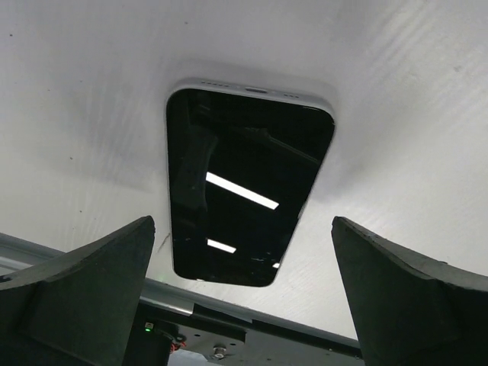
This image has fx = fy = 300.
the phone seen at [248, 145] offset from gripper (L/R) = Right by 3 mm.
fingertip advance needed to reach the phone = 17 mm.
